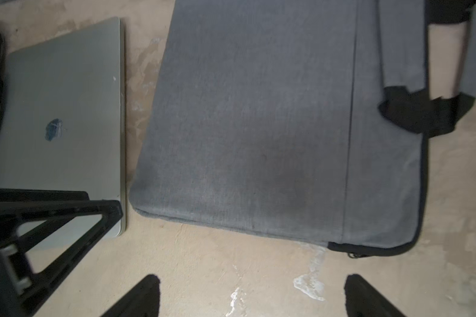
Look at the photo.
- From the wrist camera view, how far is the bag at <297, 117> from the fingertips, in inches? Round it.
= 6
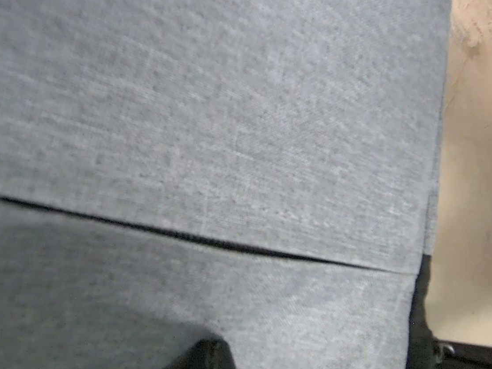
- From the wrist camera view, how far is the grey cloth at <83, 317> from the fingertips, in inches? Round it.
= 2
